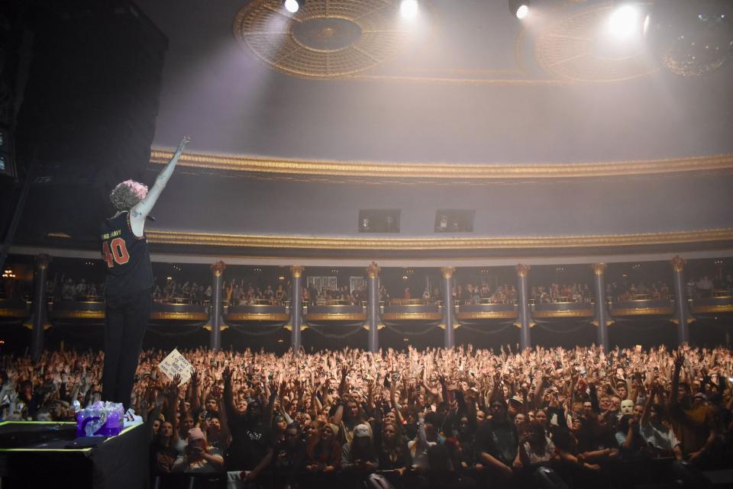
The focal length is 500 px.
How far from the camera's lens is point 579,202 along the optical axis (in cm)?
999

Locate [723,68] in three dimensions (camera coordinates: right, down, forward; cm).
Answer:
(475, -235, 668)

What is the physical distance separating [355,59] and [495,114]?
2.82 metres

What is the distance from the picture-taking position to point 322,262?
9484 mm

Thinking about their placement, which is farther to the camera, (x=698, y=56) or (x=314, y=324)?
(x=314, y=324)

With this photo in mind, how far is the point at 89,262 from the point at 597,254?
29.9 ft

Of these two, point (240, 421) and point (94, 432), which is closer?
point (94, 432)

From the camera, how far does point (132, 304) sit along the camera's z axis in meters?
3.50

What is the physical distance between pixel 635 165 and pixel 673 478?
549 centimetres

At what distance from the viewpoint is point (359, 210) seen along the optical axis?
9742mm

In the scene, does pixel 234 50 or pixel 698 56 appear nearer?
pixel 698 56

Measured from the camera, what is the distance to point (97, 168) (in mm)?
3990

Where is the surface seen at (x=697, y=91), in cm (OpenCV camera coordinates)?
(477, -221, 723)

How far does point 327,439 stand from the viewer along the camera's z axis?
530 cm

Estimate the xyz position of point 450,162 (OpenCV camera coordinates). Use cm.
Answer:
(154, -152, 926)

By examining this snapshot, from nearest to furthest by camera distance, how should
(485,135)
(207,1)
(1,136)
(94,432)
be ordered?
(94,432) < (1,136) < (207,1) < (485,135)

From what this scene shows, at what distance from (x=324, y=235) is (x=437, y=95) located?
3597mm

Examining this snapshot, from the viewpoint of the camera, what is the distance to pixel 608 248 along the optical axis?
966cm

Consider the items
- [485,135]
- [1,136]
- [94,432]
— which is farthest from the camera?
[485,135]

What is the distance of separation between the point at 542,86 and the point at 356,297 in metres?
4.84

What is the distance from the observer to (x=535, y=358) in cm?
886

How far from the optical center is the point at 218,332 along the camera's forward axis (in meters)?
8.47

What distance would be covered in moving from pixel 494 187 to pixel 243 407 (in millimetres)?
6289
